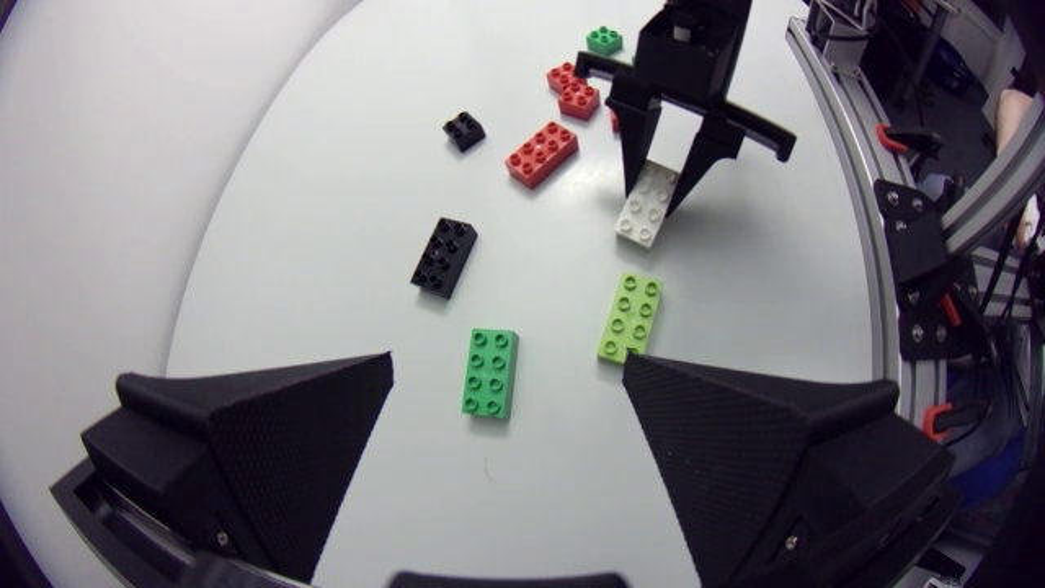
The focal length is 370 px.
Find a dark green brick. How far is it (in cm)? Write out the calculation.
Position in the image: (490, 369)
Opposite edges: (485, 418), (496, 328)
Size in the image = sqrt((496 - 485)**2 + (418 - 328)**2) = 91 px
True size ~ 6.4 cm
Depth = focal length * true size / size in the image = 370 * 6.4 / 91 = 26.0 cm
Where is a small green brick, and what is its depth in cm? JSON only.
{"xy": [606, 41], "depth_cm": 35.7}
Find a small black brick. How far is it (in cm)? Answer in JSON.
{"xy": [464, 129], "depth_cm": 35.1}
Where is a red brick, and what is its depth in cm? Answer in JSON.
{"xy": [541, 151], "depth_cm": 31.1}
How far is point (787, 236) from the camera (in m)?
0.245
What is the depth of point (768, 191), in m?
0.263
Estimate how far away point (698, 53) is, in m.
0.132
